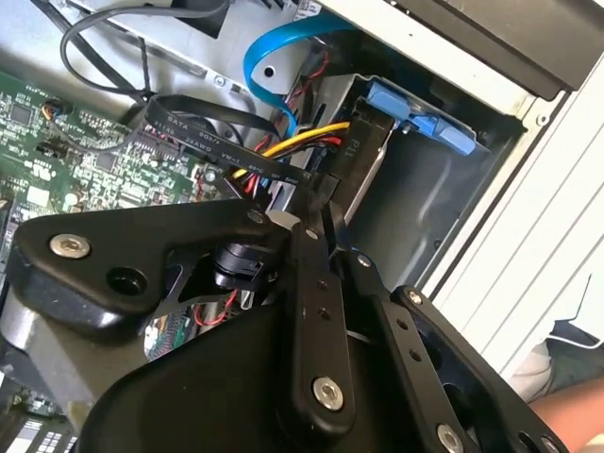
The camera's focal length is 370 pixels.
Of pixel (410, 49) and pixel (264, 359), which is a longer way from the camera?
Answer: Pixel (410, 49).
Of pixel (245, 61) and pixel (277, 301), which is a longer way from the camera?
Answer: Pixel (245, 61).
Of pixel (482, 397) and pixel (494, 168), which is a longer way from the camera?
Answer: Pixel (494, 168).
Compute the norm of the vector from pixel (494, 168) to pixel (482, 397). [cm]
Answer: 9.9 cm.
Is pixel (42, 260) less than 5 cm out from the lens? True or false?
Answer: False.
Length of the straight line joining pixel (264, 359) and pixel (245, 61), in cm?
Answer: 11.4 cm.
